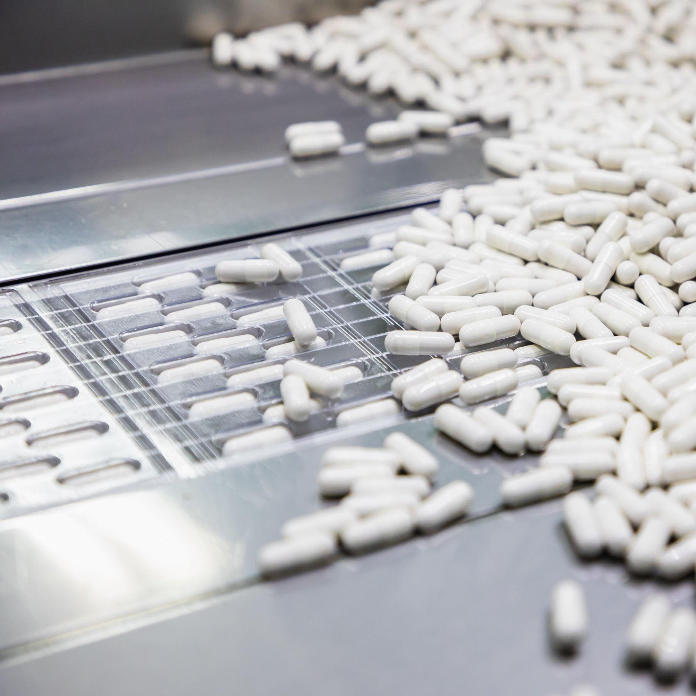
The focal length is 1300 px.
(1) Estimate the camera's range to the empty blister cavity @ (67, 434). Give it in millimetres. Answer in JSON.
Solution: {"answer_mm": 356}
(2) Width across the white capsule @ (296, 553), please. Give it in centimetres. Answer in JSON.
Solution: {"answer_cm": 0.8}
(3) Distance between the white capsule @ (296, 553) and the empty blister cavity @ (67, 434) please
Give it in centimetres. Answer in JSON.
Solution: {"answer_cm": 8.2}
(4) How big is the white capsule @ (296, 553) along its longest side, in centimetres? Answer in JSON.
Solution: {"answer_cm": 1.9}
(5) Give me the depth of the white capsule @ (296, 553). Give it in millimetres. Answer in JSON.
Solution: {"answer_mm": 312}
